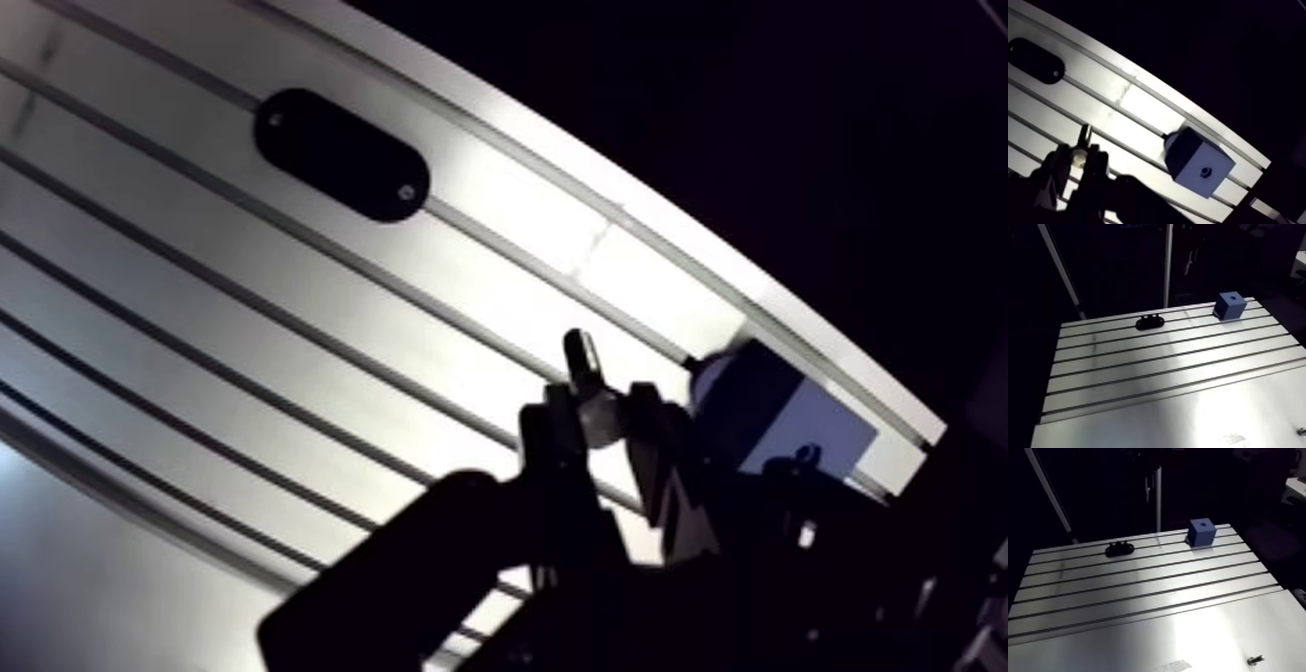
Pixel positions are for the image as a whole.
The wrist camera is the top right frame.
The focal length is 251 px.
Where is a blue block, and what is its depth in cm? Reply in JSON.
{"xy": [1199, 163], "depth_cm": 35.5}
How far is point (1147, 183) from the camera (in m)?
0.44
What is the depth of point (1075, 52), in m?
0.36
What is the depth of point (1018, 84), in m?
0.38
